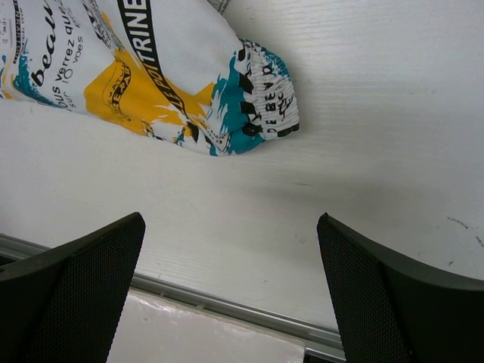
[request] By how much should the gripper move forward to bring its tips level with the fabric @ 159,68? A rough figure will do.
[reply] 8 centimeters
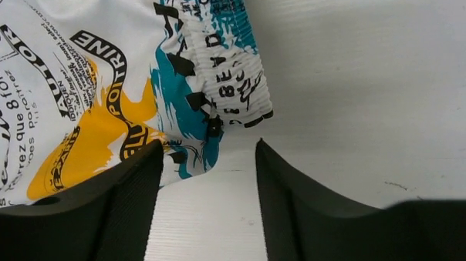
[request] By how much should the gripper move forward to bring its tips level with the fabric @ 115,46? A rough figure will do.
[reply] 4 centimeters
